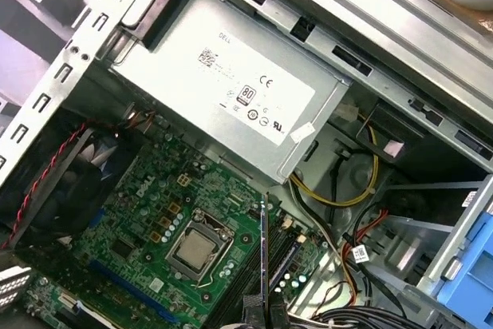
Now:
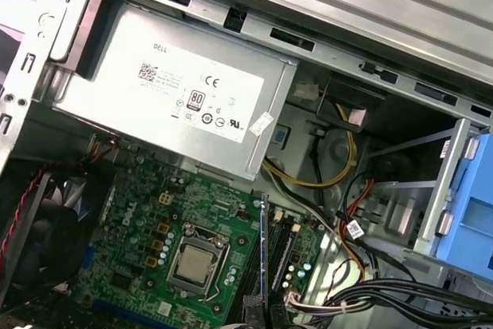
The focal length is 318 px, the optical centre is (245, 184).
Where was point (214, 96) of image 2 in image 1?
[264, 95]
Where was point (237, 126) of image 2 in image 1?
[279, 129]
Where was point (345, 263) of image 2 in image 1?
[339, 285]
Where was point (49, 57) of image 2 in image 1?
[121, 21]
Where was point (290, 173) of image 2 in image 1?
[308, 186]
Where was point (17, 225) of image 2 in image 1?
[51, 171]
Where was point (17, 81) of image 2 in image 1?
[85, 36]
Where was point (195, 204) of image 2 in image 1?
[209, 193]
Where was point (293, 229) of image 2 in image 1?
[299, 240]
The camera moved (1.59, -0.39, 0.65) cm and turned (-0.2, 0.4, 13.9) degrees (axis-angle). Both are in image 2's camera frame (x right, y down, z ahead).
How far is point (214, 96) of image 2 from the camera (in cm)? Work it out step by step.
In image 1: (264, 95)
Lens distortion: small
Without the rotation = (264, 95) rotated by (0.2, -0.4, -13.9) degrees = (240, 92)
Parallax in x = 240 - 214 = 26 px
Pixels from centre = 240 - 245 = -5 px
Depth = (focal length * move right - pixels from centre * move ahead) / parallax = (318 * 1.59 - (-5) * 0.65) / 26 = (505.62 - (-3.25)) / 26 = 508.87 / 26 = 19.6 cm
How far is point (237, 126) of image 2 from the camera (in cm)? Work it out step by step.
In image 1: (279, 129)
Lens distortion: small
Without the rotation = (279, 129) rotated by (0.2, -0.4, -13.9) degrees = (262, 122)
Parallax in x = 262 - 237 = 25 px
Pixels from centre = 262 - 245 = 17 px
Depth = (focal length * move right - pixels from centre * move ahead) / parallax = (318 * 1.59 - 17 * 0.65) / 25 = (505.62 - 11.05) / 25 = 494.57 / 25 = 19.8 cm
